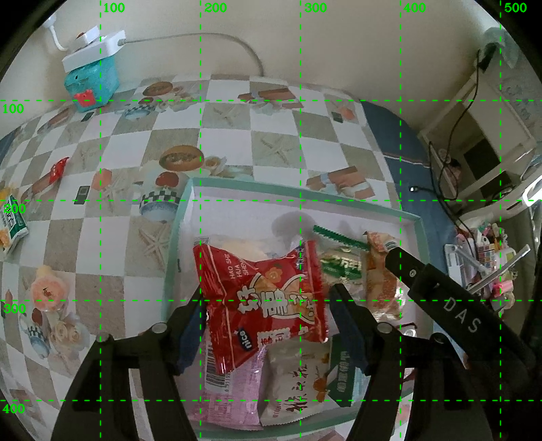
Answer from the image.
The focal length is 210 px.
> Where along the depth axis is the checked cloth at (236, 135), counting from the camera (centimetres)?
roughly 24.0 cm
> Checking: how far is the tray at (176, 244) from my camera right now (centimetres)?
roughly 15.8 cm
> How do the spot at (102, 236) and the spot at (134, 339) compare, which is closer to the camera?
the spot at (134, 339)
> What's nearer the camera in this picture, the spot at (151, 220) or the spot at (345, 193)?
the spot at (151, 220)
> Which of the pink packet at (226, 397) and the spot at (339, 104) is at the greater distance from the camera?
the spot at (339, 104)
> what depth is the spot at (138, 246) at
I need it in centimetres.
roughly 17.0 cm
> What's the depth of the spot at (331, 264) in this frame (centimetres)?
roughly 18.2 cm
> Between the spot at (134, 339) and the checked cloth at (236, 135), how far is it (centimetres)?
roughly 24.2 cm
